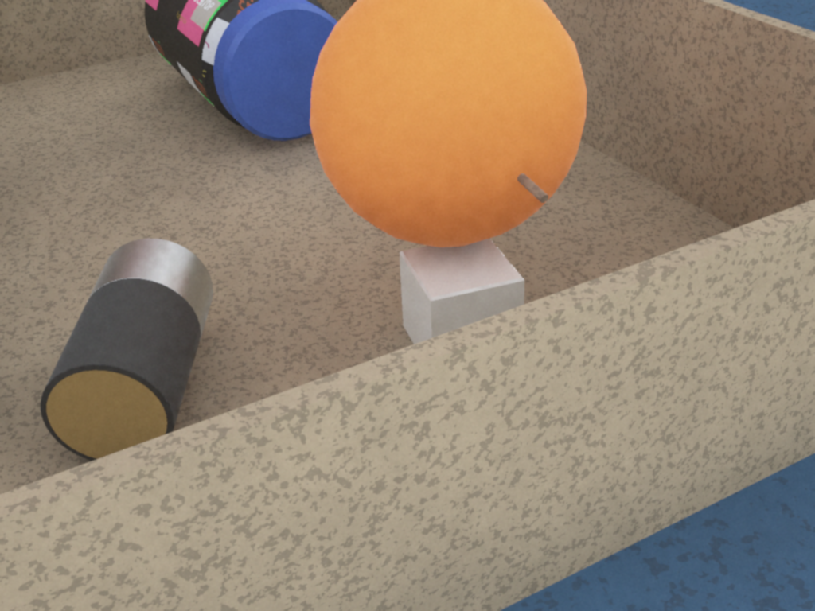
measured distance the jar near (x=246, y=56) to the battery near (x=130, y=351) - 178 millimeters
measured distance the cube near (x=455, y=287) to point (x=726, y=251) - 89 millimeters
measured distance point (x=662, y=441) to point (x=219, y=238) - 192 millimeters
